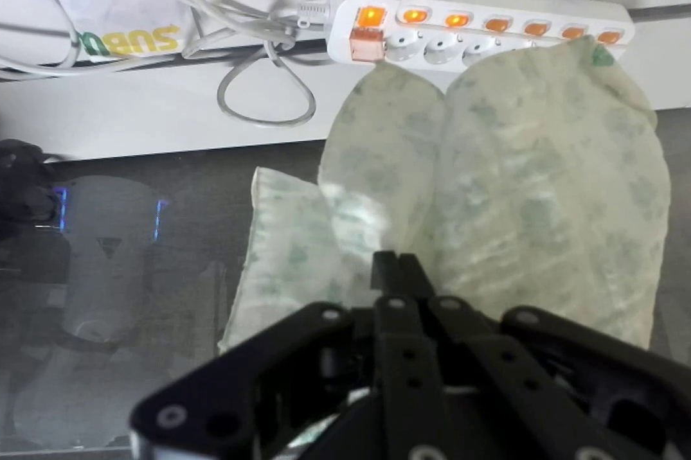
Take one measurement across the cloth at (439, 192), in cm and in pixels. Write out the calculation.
True span ≈ 18.5 cm
Opposite edges: (252, 193), (669, 191)
Span in pixels = √((669 - 252)² + (193 - 191)²) = 417 px
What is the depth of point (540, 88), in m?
0.191
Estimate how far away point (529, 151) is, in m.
0.182
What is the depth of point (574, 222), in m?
0.181
